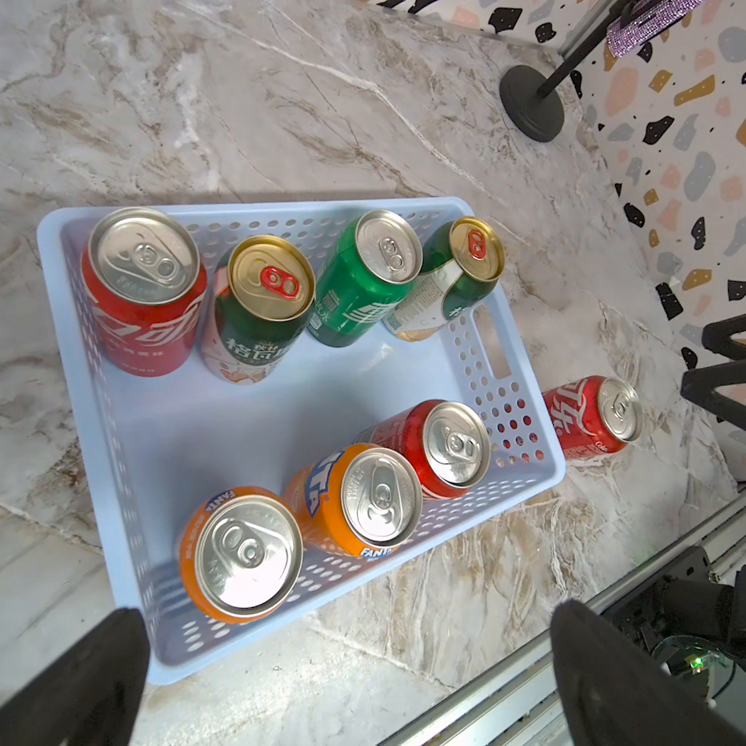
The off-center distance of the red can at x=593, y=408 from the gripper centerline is 205 millimetres right.
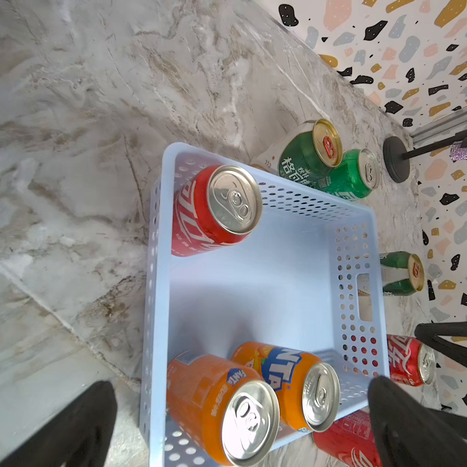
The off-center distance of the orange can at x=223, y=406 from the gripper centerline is 12 millimetres left.
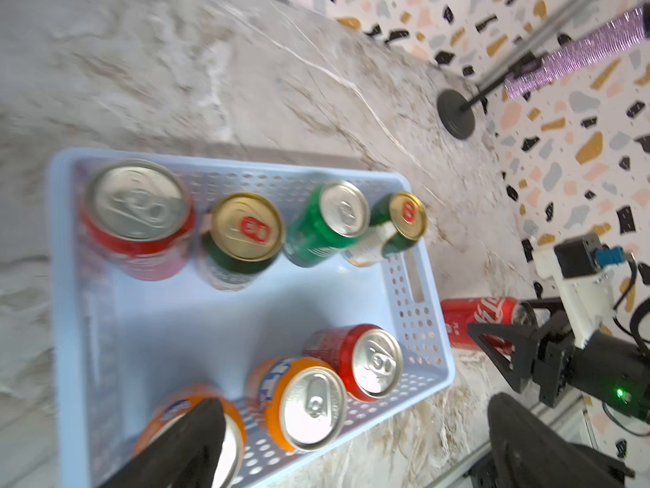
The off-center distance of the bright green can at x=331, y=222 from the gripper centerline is 22 millimetres left.
